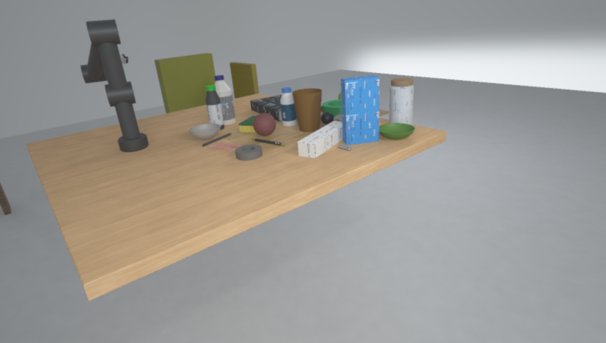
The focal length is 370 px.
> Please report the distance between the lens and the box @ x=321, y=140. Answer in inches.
36
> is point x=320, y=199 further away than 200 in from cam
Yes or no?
No.
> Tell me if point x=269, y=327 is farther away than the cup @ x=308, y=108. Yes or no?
Yes.
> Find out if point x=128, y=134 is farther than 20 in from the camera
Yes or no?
Yes.
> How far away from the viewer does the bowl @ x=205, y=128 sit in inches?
45
